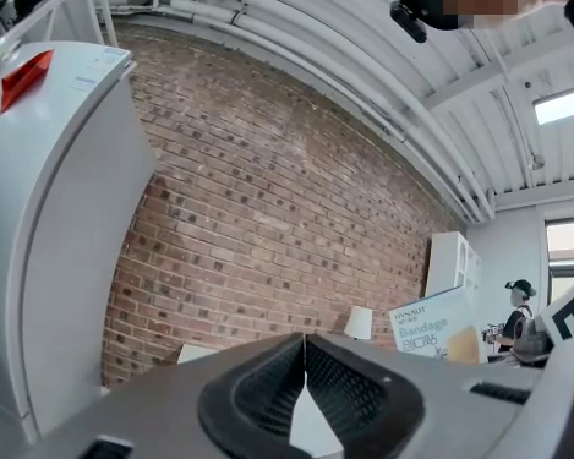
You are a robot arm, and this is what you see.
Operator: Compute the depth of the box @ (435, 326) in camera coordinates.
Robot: Its depth is about 0.13 m.
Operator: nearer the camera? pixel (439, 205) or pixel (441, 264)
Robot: Pixel (441, 264) is closer to the camera.
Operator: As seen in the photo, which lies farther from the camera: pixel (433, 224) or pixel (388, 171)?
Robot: Pixel (433, 224), by depth.
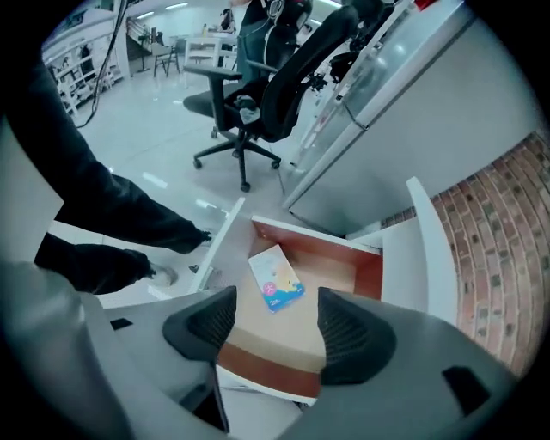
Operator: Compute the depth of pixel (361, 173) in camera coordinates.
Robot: Its depth is about 0.47 m.
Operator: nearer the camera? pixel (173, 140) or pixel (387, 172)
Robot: Pixel (387, 172) is closer to the camera.
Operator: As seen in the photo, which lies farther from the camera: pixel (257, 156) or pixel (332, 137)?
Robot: Pixel (257, 156), by depth.
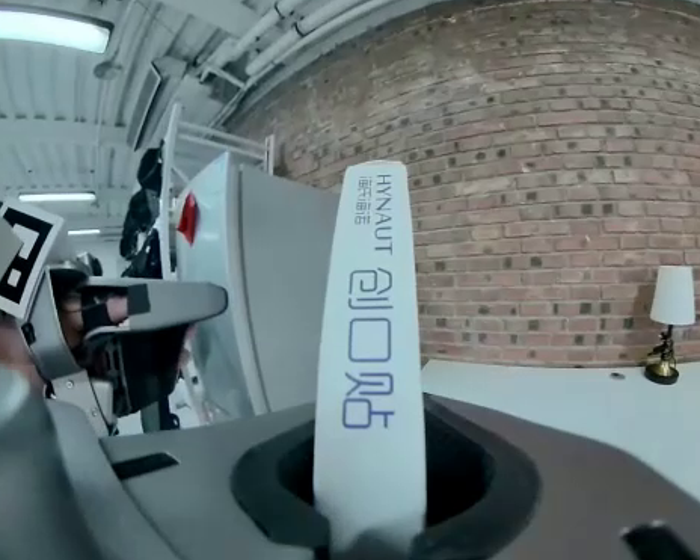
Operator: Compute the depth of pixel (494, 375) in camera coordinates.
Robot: Its depth is about 0.71 m.
